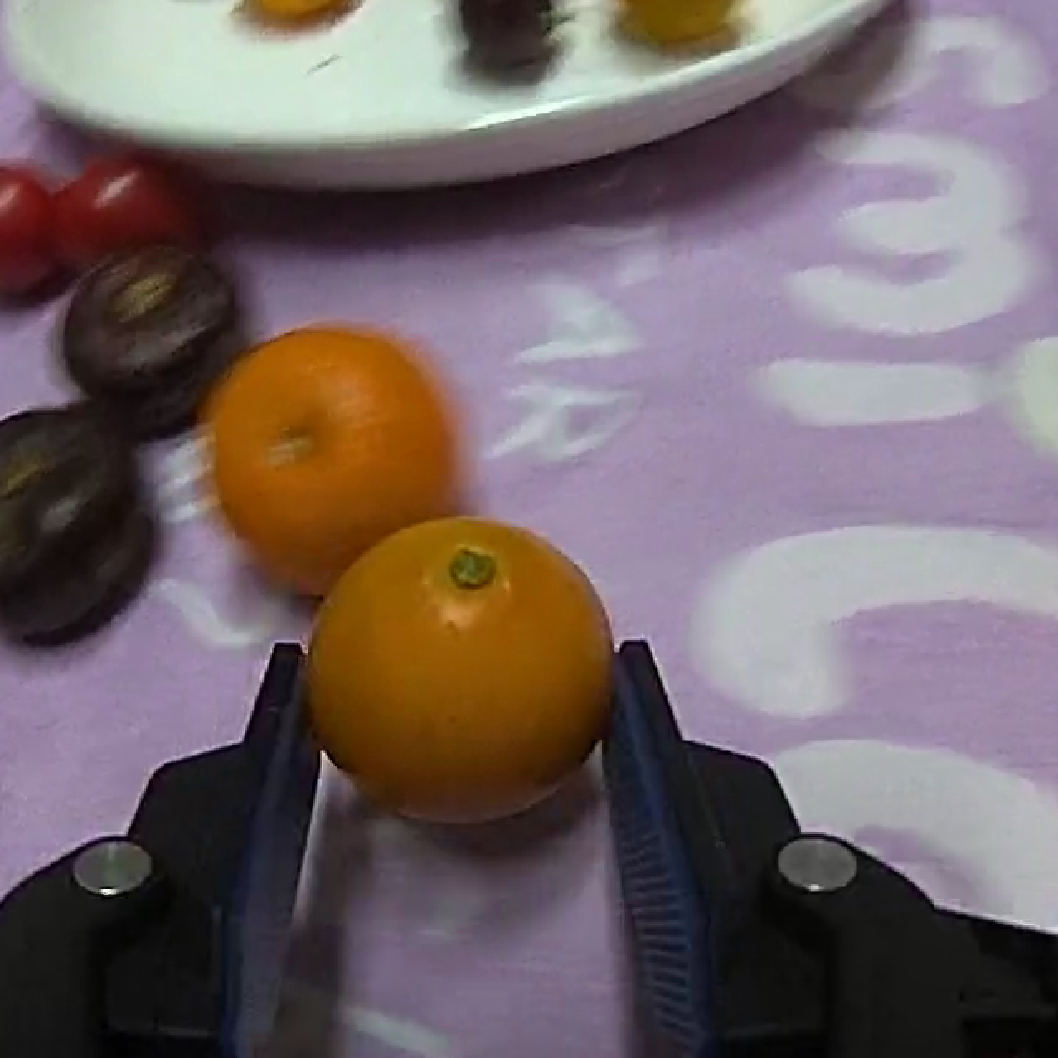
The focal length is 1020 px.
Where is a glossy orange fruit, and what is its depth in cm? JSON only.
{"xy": [463, 690], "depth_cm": 10.2}
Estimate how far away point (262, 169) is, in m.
0.198
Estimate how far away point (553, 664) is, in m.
0.104
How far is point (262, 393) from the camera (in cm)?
14.7
